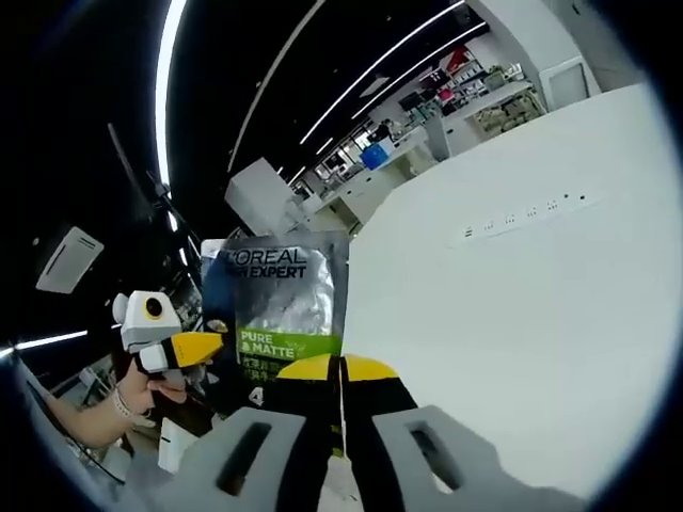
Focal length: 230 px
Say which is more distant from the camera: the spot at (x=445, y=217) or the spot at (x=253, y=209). spot at (x=253, y=209)
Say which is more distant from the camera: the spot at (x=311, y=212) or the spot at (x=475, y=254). spot at (x=311, y=212)
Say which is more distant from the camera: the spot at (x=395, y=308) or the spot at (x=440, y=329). spot at (x=395, y=308)
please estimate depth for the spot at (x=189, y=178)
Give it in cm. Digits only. 320.6
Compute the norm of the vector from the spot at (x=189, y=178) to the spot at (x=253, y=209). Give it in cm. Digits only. 143.7
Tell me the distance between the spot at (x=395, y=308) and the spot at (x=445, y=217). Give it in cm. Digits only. 26.3
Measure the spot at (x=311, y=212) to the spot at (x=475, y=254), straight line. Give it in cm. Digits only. 349.1
